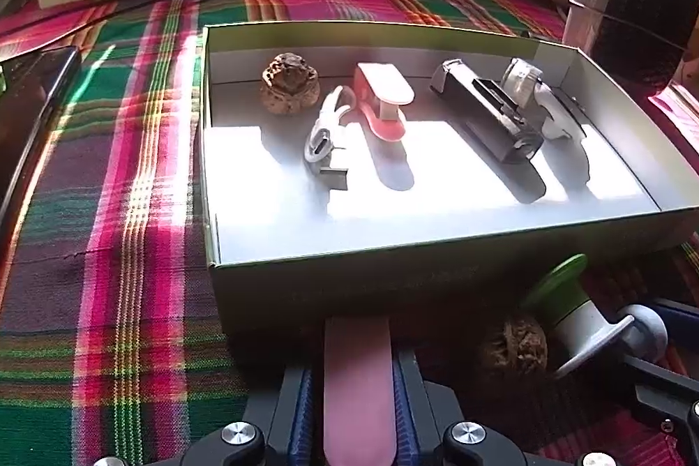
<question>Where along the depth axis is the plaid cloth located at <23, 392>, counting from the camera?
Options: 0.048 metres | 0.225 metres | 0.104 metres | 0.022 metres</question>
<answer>0.104 metres</answer>
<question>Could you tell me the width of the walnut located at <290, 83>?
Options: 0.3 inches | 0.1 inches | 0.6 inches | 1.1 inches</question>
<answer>1.1 inches</answer>
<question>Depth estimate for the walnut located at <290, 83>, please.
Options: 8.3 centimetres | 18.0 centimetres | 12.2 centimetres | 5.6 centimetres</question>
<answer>18.0 centimetres</answer>
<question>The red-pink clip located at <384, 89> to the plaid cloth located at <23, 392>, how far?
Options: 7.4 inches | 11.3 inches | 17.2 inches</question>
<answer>7.4 inches</answer>
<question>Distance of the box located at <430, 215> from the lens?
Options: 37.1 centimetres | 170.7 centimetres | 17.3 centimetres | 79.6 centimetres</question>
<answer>17.3 centimetres</answer>
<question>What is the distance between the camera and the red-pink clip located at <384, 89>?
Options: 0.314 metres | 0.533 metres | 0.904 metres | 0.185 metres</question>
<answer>0.185 metres</answer>
